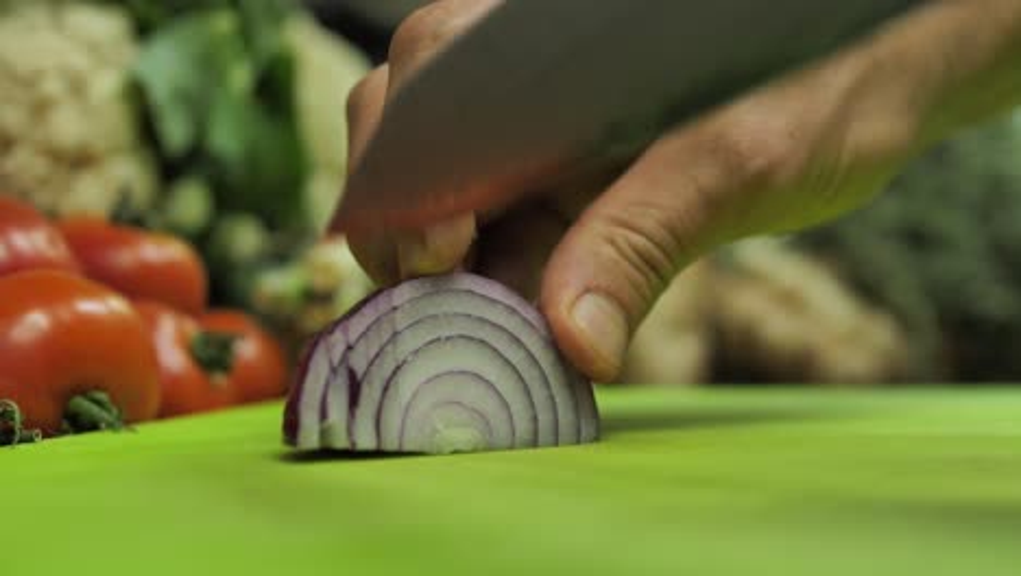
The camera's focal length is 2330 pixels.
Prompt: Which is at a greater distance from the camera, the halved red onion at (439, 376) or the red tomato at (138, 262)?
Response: the red tomato

